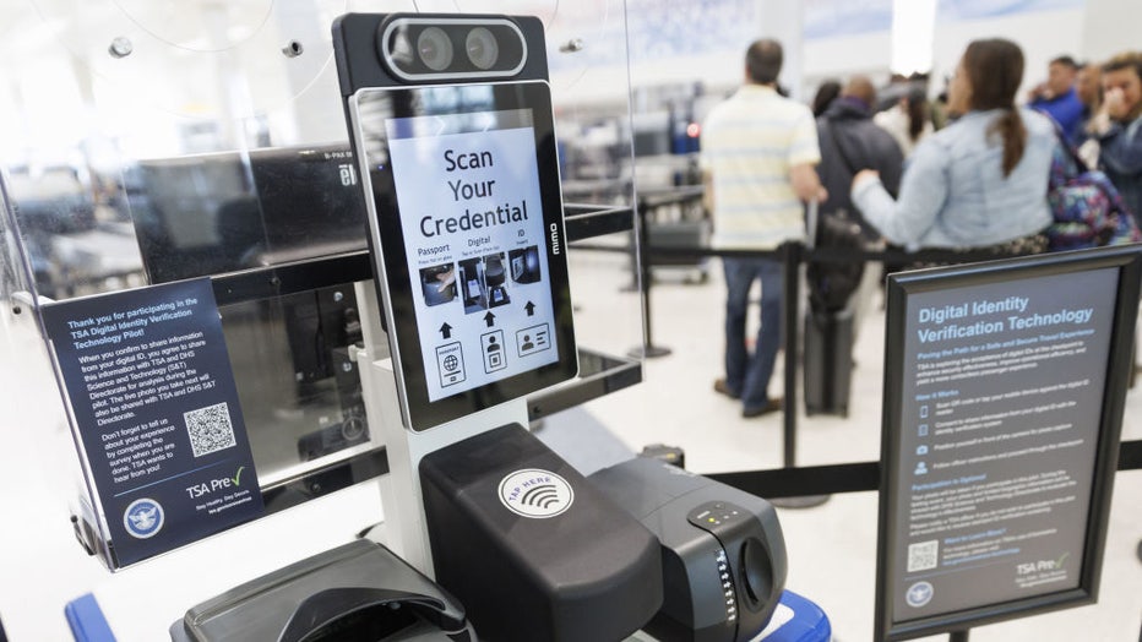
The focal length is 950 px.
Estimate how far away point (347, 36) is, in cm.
80.8
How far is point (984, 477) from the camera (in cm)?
109.5
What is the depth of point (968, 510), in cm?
110.6
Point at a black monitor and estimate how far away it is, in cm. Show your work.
Location: (245, 208)
Opposite edges: (135, 221), (358, 196)
Size in pixels = sqrt((358 - 135)^2 + (221 - 196)^2) = 224 px
True size: about 25.4 cm
Distance from the camera = focal length * true size / size in pixels = 950 * 25.4 / 224 = 107.7 cm
